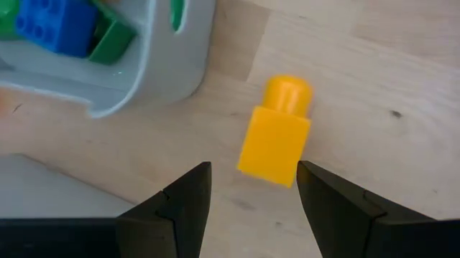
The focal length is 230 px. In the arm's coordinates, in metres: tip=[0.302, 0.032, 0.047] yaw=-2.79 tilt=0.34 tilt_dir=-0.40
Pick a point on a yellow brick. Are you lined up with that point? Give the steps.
Yellow brick: at (277, 134)
Going straight down, the gripper lands at: (259, 159)
Offset right in the image ~ 0.008 m
Offset up in the image ~ 0.014 m
Image right, in the arm's axes = (cos(yaw), sin(yaw)) = (cos(-2.79), sin(-2.79)) = (-0.939, -0.344)
Image up, in the arm's axes = (-sin(yaw), cos(yaw)) = (0.344, -0.939)
Move = offset right * image right + offset up * image up = 0.008 * (-0.939, -0.344) + 0.014 * (0.344, -0.939) = (-0.003, -0.016) m
Target = tip + move = (0.302, 0.032) + (-0.003, -0.016) = (0.299, 0.016) m
Length of the move = sqrt((-0.003)**2 + (-0.016)**2) = 0.016 m
Lined up (within 0.02 m)? 0.016 < 0.02, so yes
